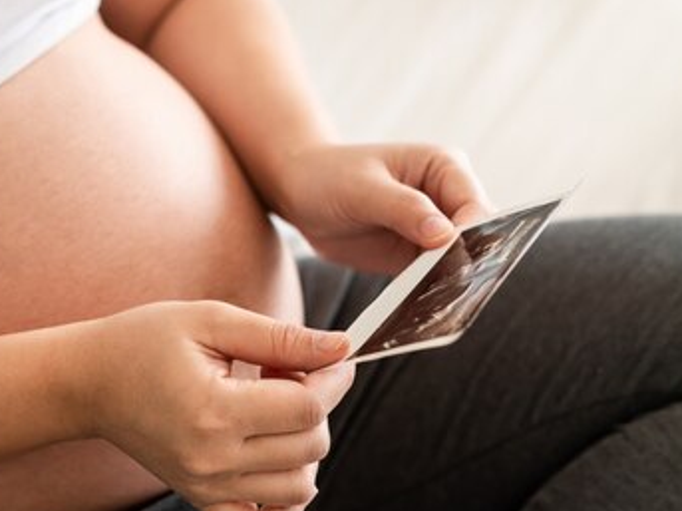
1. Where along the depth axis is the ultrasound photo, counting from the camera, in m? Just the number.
0.749
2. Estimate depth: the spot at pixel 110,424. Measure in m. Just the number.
0.734
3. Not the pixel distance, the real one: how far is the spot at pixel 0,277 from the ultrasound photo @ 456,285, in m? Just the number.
0.171
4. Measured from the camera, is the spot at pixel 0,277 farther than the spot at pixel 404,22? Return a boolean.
false
